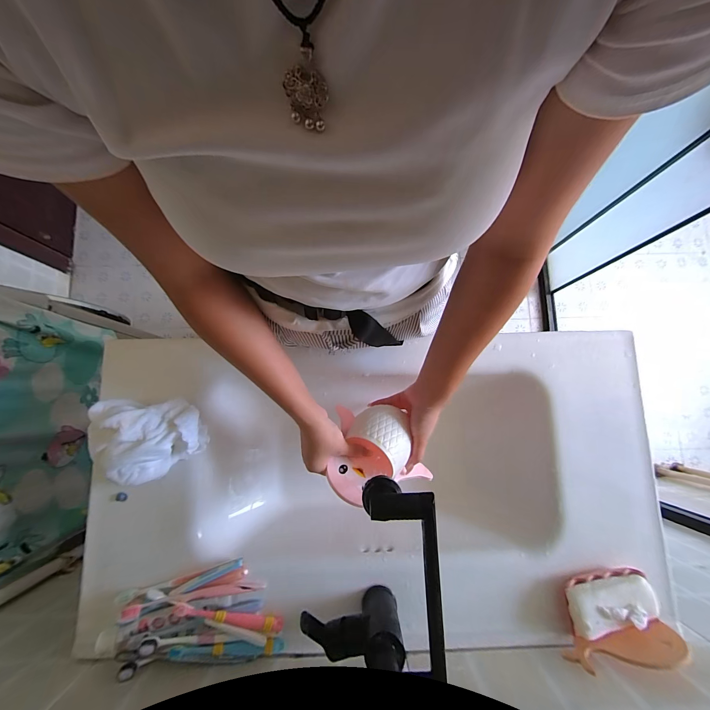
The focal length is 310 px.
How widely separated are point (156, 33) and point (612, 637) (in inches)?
28.10

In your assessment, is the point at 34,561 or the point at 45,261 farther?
the point at 45,261

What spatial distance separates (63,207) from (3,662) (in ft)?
5.339

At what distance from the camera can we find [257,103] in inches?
5.47

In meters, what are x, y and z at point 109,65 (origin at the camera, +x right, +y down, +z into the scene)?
(-0.098, -0.115, 0.124)

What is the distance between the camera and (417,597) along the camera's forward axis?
1.513 ft

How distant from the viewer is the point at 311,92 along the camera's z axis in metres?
0.135

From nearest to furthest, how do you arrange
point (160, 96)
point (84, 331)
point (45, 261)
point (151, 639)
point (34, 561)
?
1. point (160, 96)
2. point (151, 639)
3. point (34, 561)
4. point (84, 331)
5. point (45, 261)

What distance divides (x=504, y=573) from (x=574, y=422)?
26.7 cm

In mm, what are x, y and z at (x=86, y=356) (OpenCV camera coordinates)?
(-663, 3, 770)

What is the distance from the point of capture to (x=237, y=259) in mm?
214

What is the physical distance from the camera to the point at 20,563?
1.976ft

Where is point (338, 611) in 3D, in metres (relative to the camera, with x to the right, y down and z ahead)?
(-0.024, 0.377, 0.458)

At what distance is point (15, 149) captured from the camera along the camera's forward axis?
6.42 inches

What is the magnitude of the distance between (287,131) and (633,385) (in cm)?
63.4

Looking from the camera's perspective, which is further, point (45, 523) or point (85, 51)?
point (45, 523)

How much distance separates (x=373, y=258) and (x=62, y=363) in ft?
2.781

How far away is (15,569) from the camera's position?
60.4 centimetres

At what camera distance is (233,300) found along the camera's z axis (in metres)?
0.358

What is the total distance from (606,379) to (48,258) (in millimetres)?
1927

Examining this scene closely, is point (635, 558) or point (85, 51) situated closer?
point (85, 51)

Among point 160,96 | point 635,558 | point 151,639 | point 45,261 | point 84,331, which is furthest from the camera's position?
point 45,261

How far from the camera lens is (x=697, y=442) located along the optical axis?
1.321 meters
